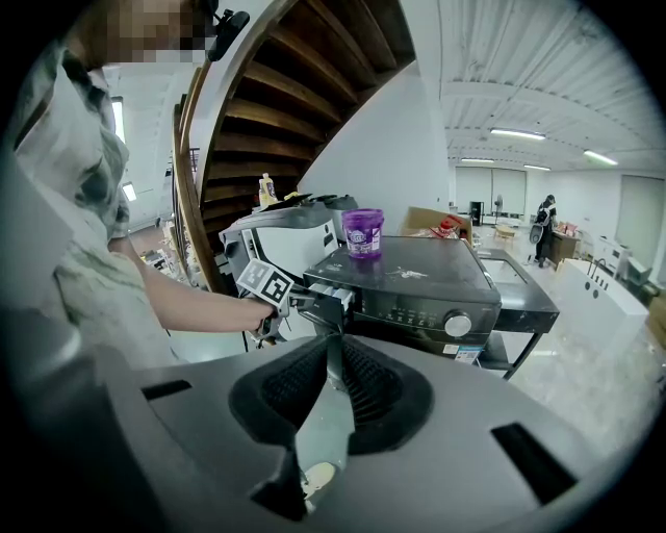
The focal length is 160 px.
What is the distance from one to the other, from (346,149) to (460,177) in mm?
5353

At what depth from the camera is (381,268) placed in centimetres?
53.0

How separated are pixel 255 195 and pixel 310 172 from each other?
79.9 cm

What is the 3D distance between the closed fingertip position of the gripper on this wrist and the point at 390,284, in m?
0.358

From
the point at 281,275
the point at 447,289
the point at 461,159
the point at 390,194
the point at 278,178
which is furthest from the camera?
the point at 461,159

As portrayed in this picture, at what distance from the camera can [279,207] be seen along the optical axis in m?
0.857

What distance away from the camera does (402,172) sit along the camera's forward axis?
150.6 centimetres

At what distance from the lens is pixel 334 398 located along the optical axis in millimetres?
855

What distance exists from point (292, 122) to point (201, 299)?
171.7cm

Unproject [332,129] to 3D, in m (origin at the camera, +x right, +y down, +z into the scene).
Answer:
(-0.024, -1.603, 1.579)

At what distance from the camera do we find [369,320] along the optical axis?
18.28 inches

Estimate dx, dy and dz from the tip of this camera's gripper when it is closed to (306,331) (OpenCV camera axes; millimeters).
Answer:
(-174, 400, 853)

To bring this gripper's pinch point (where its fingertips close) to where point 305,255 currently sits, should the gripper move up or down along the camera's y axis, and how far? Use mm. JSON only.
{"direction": "up", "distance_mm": 85}

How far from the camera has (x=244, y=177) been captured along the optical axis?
4.641ft

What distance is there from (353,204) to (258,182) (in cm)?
121.7

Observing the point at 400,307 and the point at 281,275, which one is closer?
the point at 281,275

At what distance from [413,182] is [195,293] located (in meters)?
1.928

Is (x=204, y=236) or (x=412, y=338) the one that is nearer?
(x=412, y=338)

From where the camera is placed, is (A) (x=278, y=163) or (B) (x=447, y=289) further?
(A) (x=278, y=163)

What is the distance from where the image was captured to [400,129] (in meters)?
1.316

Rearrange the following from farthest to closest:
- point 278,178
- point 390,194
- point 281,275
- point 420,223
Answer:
point 278,178
point 390,194
point 420,223
point 281,275

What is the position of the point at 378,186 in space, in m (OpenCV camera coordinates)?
(0.504, -0.863, 1.678)

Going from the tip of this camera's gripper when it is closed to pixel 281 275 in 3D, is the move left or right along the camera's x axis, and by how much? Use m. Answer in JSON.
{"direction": "left", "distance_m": 0.101}

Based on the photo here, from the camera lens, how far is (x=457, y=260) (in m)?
0.491

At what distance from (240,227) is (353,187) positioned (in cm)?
143.8

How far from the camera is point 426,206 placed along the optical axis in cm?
155.4

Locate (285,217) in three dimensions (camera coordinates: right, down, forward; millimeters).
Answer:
(-247, -226, 761)
